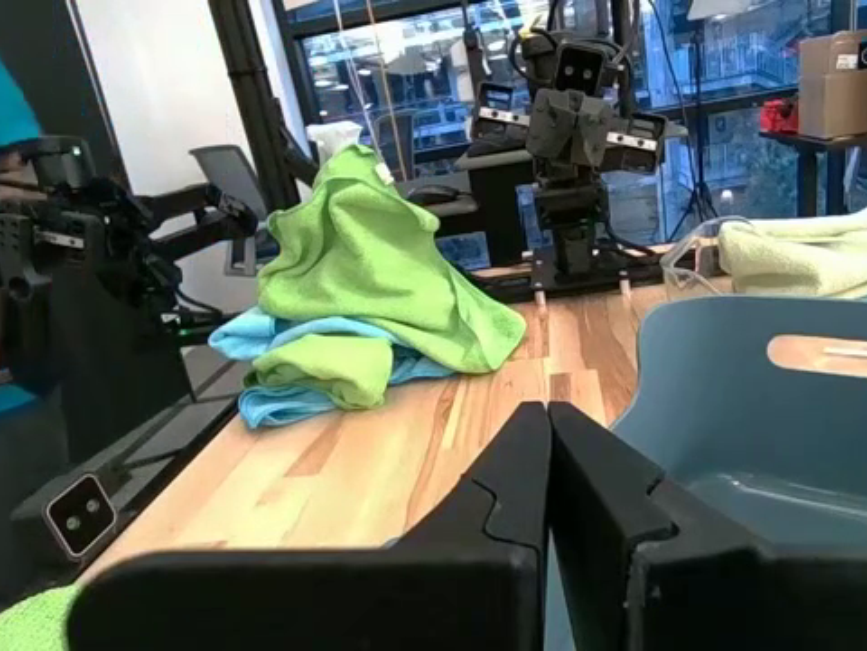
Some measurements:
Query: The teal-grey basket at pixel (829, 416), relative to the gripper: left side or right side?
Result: Right, no doubt.
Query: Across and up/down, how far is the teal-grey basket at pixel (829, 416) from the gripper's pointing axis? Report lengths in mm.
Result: Move 176 mm to the right and 107 mm down.
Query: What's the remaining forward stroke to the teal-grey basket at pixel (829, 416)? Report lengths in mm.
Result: 194 mm along the approach axis.
